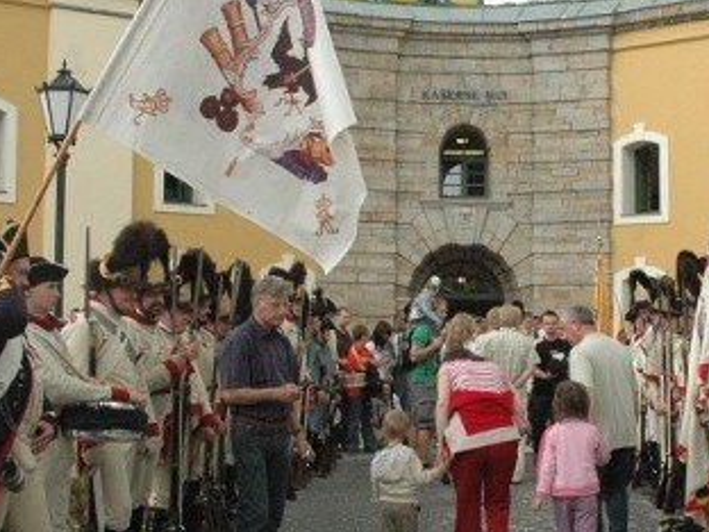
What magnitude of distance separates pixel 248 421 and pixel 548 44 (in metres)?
20.5

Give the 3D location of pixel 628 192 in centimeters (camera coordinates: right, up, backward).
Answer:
(546, 147, -2687)

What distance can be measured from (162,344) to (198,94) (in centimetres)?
296

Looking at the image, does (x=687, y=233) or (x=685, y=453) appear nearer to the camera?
(x=685, y=453)

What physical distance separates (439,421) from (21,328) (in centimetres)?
413

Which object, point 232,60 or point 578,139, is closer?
point 232,60

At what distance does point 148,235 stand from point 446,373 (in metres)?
2.29

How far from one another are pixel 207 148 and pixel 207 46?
1.64 feet

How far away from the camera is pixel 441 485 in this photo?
15399mm

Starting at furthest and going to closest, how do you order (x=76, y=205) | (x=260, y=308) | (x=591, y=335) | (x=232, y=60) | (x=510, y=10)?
(x=510, y=10)
(x=76, y=205)
(x=591, y=335)
(x=260, y=308)
(x=232, y=60)

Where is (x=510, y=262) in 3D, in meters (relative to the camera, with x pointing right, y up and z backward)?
(3.16, 0.07, -27.34)

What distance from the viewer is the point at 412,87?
27528mm

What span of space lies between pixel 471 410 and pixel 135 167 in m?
16.4

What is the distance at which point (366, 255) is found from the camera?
2688cm

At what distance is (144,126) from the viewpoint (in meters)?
6.40

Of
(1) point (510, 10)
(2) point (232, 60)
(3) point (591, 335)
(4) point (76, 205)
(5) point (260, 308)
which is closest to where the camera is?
(2) point (232, 60)

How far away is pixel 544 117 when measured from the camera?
90.1ft

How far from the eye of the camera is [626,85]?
26.9m

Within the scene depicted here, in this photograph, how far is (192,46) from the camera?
6.54m

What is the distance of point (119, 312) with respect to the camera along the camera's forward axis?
845cm

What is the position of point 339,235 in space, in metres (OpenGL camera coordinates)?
(-0.08, 0.16, -6.92)

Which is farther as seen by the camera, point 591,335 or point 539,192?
point 539,192

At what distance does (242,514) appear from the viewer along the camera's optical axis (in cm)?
817
